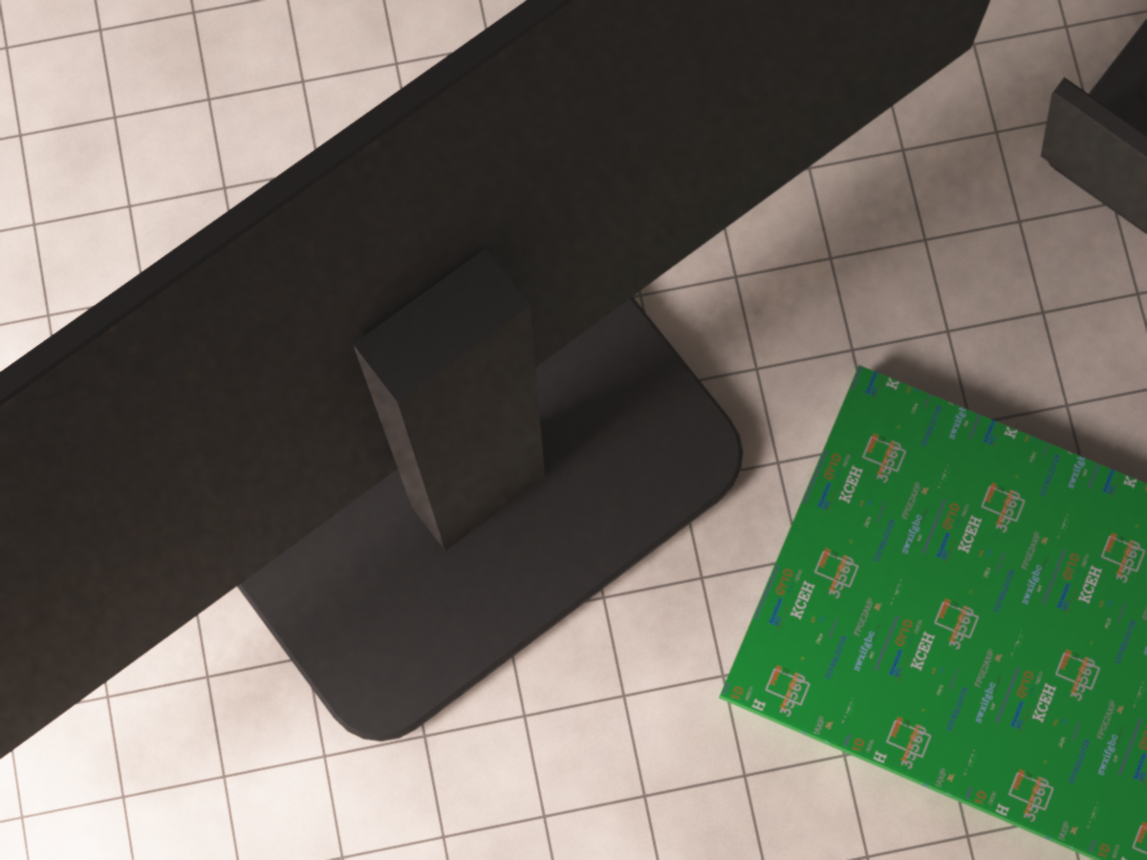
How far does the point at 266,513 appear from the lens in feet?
2.96

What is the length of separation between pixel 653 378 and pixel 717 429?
0.04m

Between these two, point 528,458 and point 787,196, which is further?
point 787,196

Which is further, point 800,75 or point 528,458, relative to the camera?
point 528,458

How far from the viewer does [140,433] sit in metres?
0.72

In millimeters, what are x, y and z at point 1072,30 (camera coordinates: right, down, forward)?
(234, -188, 1110)

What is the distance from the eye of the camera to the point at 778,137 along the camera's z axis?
36.68 inches

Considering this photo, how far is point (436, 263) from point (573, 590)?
29.4cm

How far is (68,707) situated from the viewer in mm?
953

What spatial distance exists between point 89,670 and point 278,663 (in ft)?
0.43

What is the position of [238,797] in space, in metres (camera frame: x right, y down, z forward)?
(-0.146, 0.160, 1.030)

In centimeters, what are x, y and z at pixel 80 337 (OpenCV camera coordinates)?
(-13.2, -2.5, 63.4)

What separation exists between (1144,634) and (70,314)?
1.646 ft

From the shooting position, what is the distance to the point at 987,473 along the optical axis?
1.05 m

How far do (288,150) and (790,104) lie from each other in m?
0.29

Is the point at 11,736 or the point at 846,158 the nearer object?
the point at 11,736

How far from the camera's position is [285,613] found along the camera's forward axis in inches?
40.87

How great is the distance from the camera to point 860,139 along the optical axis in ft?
3.60

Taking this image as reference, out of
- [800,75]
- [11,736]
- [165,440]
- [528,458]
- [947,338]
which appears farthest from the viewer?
[947,338]

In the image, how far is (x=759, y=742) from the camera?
1034 millimetres

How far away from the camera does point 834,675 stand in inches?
40.51

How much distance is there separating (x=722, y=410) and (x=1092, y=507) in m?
0.17

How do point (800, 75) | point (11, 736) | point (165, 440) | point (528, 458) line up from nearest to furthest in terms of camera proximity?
point (165, 440) → point (800, 75) → point (11, 736) → point (528, 458)
